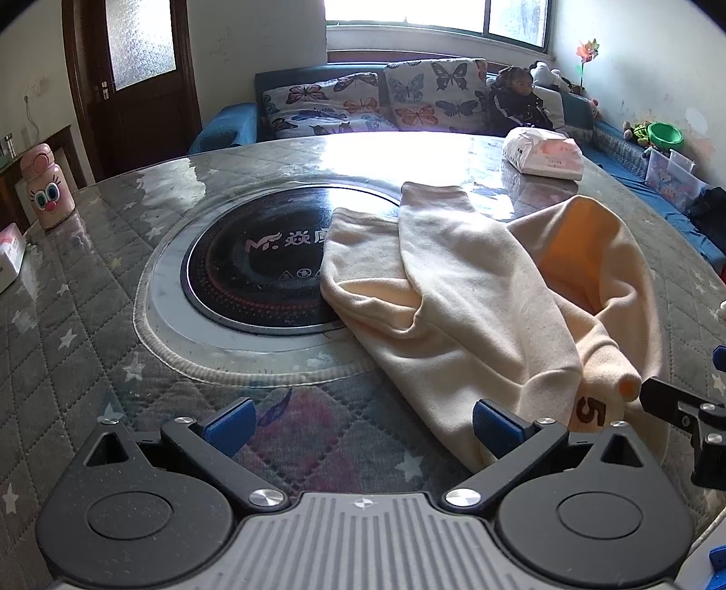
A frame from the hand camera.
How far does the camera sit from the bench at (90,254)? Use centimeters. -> About 30.7 centimeters.
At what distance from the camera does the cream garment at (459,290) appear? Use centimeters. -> About 22.9 centimeters.
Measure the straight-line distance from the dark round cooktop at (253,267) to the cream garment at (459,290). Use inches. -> About 6.8 inches.
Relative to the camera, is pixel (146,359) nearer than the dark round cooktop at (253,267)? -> Yep.
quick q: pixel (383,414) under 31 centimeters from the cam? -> Yep.
